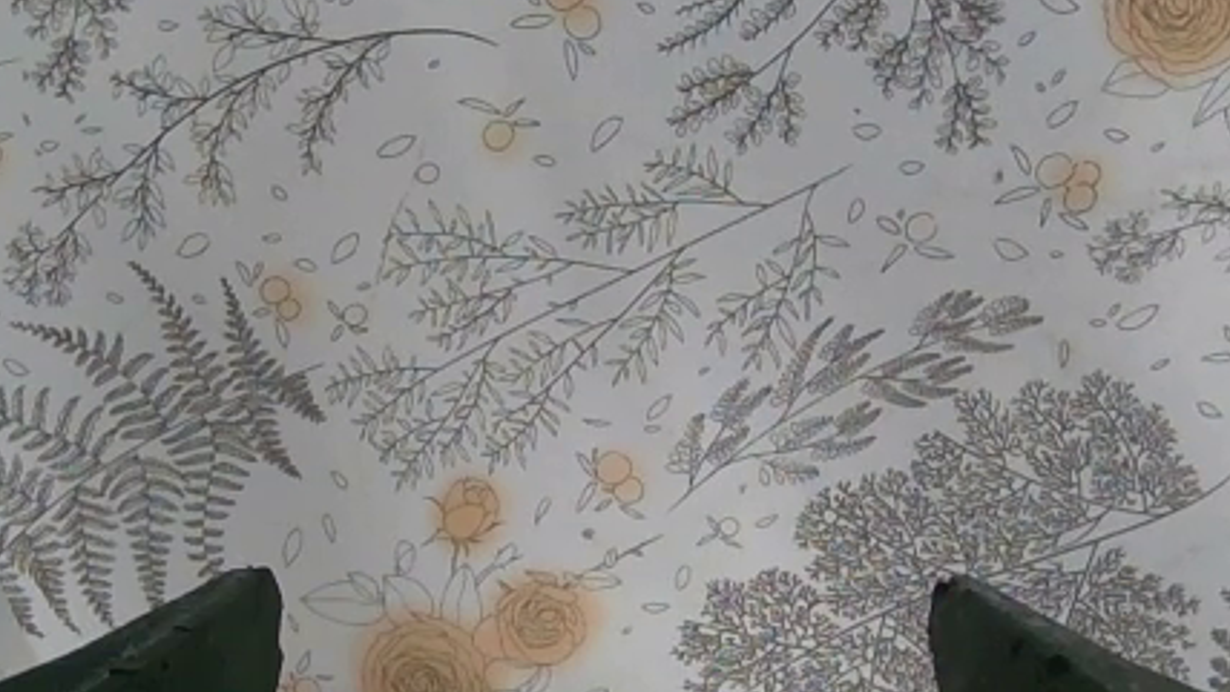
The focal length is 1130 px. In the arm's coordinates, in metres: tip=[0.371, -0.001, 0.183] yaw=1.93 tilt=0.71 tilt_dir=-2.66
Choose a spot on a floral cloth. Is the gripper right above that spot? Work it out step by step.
Floral cloth: at (619, 213)
Going straight down, the gripper lands at: (671, 422)
Offset right in the picture ≈ -0.015 m
Offset up in the picture ≈ 0.058 m
Picture right, in the arm's axes = (cos(yaw), sin(yaw)) = (cos(1.93), sin(1.93)) = (-0.352, 0.936)
Picture up, in the arm's axes = (-sin(yaw), cos(yaw)) = (-0.936, -0.352)
Move = offset right * picture right + offset up * picture up = -0.015 * (-0.352, 0.936) + 0.058 * (-0.936, -0.352) = (-0.049, -0.034) m
Target = tip + move = (0.371, -0.001) + (-0.049, -0.034) = (0.322, -0.035) m
Length of the move = sqrt((-0.049)^2 + (-0.034)^2) = 0.060 m
Lined up (within 0.02 m)? 0.060 >= 0.02, so no
